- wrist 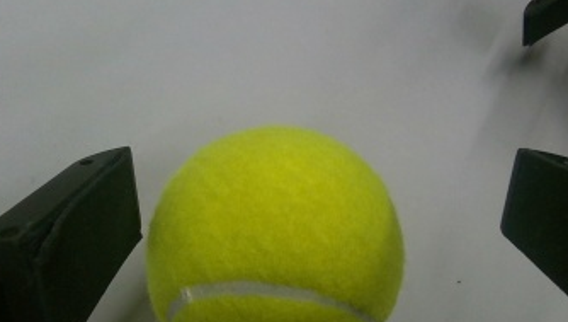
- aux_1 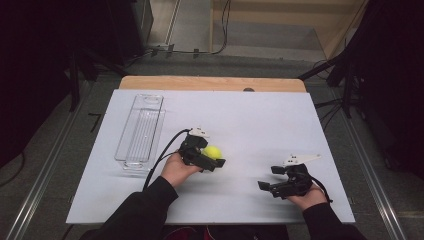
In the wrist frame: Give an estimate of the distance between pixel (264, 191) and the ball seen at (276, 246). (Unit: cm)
1
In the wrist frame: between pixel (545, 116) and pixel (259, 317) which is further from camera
pixel (545, 116)
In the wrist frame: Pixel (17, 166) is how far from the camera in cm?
12
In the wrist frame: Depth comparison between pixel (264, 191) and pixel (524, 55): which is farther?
pixel (524, 55)
